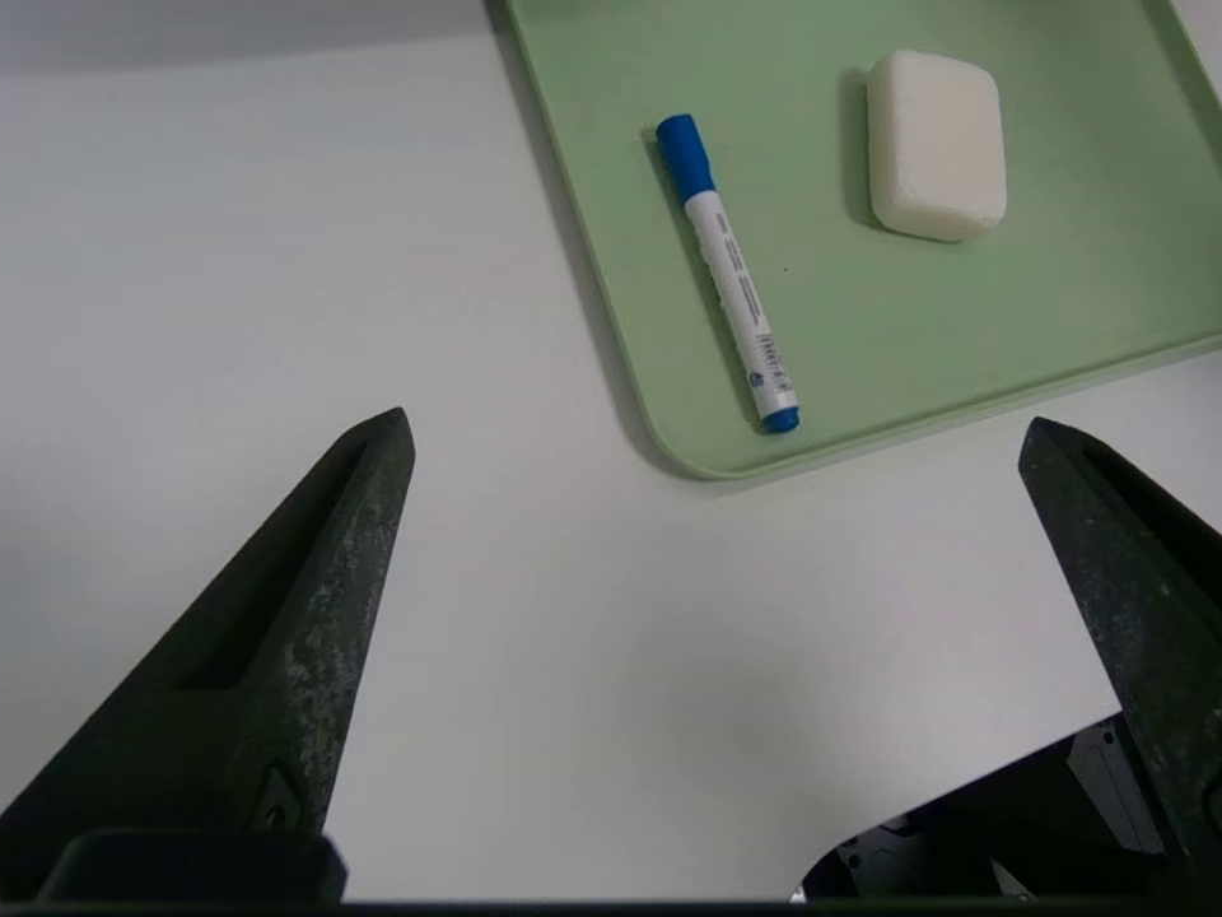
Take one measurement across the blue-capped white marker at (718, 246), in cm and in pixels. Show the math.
Real size ≈ 14.5 cm
Edges: (670, 117), (786, 431)
Size in pixels = √((786 - 670)² + (431 - 117)²) = 335 px
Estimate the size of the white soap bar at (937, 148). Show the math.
Real size ≈ 8.8 cm
Edges: (935, 55), (939, 239)
Size in pixels = √((939 - 935)² + (239 - 55)²) = 184 px
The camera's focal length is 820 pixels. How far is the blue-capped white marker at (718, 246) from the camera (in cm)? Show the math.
Depth = focal length × real size / size in pixels = 820 × 14.5 / 335 = 35.5 cm
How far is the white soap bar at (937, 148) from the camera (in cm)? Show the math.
Depth = focal length × real size / size in pixels = 820 × 8.8 / 184 = 39.2 cm
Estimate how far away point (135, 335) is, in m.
0.293
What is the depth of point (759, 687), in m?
0.317
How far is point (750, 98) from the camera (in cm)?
38.5
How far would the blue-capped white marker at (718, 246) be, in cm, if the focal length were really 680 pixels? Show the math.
Depth = focal length × real size / size in pixels = 680 × 14.5 / 335 = 29.4 cm
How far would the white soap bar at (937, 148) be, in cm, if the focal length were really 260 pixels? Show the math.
Depth = focal length × real size / size in pixels = 260 × 8.8 / 184 = 12.4 cm
